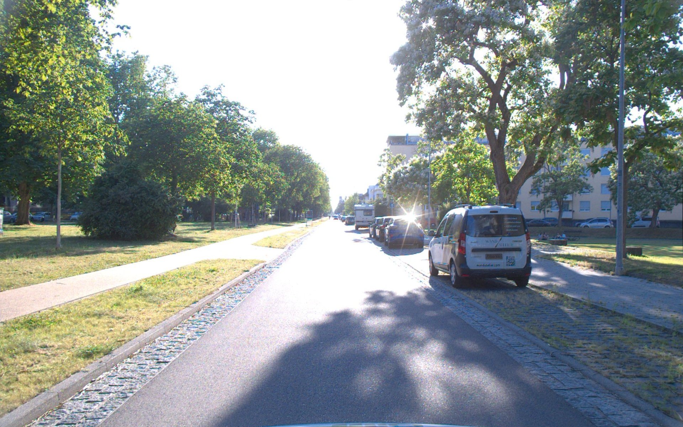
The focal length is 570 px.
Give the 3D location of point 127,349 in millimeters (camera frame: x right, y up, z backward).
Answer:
(-2404, -1458, -6288)

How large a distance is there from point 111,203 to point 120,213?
654mm

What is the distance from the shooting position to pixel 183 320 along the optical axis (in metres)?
8.50

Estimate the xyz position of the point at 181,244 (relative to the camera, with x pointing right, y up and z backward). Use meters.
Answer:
(-7.44, -1.48, -25.79)

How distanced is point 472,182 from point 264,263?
24.5 meters

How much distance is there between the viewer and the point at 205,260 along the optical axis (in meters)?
18.5

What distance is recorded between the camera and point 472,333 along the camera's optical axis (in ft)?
25.3

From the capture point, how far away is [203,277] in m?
13.9

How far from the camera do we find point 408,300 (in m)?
10.7

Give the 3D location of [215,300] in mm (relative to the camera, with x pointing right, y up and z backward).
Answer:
(-2457, -1615, -10713)

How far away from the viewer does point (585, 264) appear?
16.7 metres

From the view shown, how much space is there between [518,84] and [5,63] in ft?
72.2

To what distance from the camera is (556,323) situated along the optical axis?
8.46m

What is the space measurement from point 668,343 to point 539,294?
4.20 metres

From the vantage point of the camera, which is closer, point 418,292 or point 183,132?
point 418,292

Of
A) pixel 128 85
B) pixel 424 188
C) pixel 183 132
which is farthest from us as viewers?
pixel 128 85

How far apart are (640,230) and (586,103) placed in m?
58.8

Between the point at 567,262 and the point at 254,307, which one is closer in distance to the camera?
the point at 254,307

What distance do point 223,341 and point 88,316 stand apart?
7.92 ft

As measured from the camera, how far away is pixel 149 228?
1024 inches

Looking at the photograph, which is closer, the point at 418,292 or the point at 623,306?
the point at 623,306

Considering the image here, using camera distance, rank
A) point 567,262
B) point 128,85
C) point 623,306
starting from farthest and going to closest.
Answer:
1. point 128,85
2. point 567,262
3. point 623,306

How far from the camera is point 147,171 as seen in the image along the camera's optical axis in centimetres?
2969
